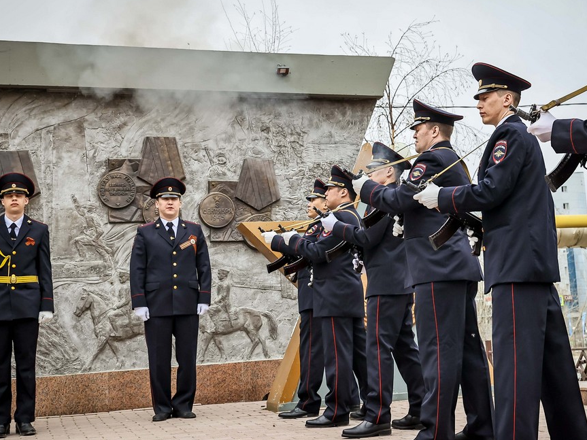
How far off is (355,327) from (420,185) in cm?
255

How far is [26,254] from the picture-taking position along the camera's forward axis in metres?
6.93

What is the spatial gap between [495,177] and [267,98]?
6044 mm

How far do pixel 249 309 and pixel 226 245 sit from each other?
0.77m

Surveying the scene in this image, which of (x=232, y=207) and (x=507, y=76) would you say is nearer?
(x=507, y=76)

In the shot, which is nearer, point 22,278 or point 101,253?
point 22,278

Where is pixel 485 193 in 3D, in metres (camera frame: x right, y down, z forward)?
(0.91, -0.13, 3.73)

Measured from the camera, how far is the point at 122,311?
8.74 meters

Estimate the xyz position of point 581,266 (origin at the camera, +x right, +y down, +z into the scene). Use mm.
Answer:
(8906, 1433, 24106)

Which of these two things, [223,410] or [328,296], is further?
[223,410]

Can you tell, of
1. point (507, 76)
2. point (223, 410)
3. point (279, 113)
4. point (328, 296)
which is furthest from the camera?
point (279, 113)

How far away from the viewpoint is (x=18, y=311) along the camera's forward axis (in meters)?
6.73

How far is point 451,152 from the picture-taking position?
4.70 m

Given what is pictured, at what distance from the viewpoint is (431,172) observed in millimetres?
4555

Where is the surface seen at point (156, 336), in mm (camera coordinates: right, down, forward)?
(-1283, 1094, 7476)

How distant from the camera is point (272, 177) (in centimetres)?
933

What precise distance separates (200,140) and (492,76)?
5.58 metres

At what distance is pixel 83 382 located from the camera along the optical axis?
8434 millimetres

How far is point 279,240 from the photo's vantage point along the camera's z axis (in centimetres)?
686

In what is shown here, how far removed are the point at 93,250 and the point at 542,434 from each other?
551cm

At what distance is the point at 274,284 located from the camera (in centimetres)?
921

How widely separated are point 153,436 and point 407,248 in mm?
2620

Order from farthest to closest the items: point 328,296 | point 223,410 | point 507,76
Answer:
1. point 223,410
2. point 328,296
3. point 507,76
